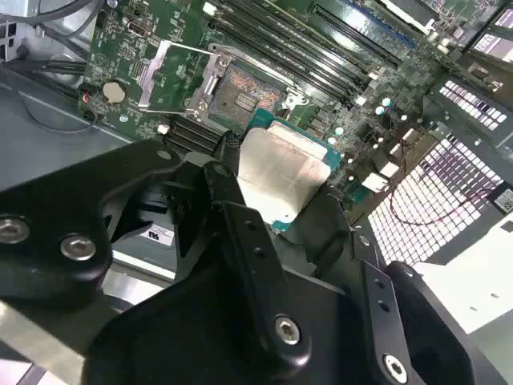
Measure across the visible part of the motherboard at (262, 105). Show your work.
Real span: about 33.1 cm
Edges: (78, 105), (422, 105)
Apparent span = 422 - 78 = 344 px
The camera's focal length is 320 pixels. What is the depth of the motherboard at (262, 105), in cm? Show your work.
Distance = focal length * real span / apparent span = 320 * 33.1 / 344 = 30.8 cm
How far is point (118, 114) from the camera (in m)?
0.313
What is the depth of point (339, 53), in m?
0.273
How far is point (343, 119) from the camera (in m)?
0.311
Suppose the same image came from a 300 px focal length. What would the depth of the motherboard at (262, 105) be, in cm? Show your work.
Distance = focal length * real span / apparent span = 300 * 33.1 / 344 = 28.9 cm
